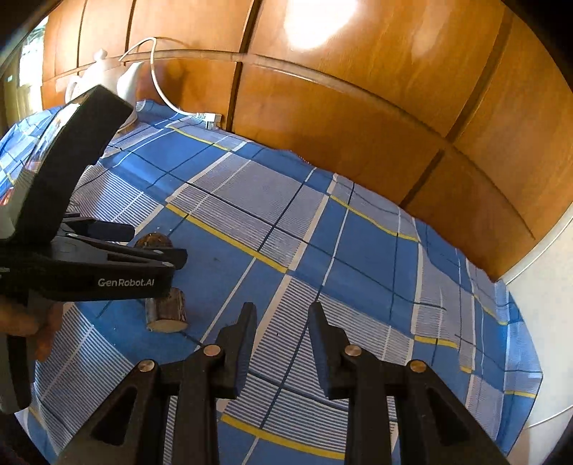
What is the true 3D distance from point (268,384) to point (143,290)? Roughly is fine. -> Around 5 inches.
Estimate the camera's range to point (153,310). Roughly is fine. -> Around 6 inches.
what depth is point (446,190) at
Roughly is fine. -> Around 12 inches.
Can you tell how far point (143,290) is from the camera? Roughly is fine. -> Around 4 inches.
